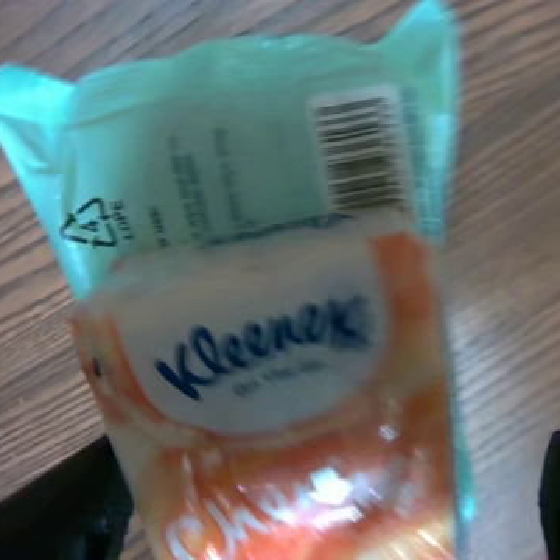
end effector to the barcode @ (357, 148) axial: 1.9 centimetres
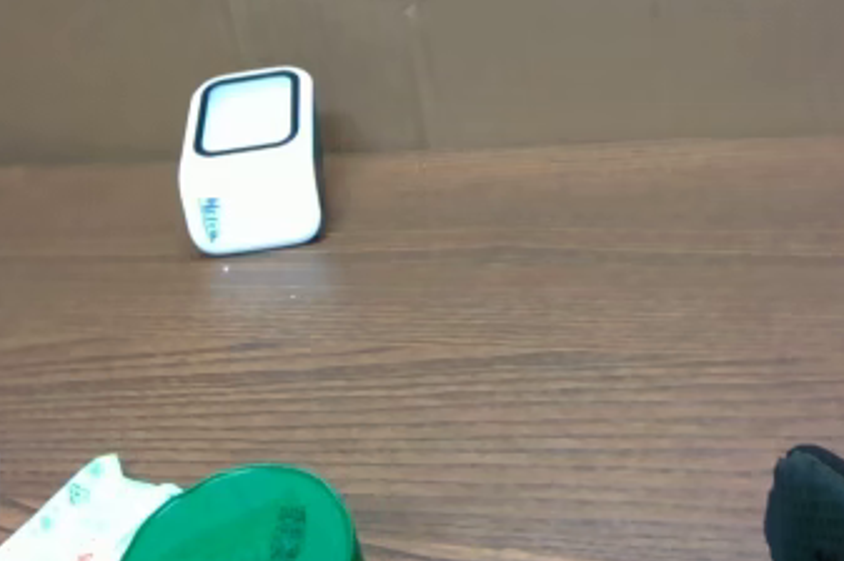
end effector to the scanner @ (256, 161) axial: 41.1 centimetres
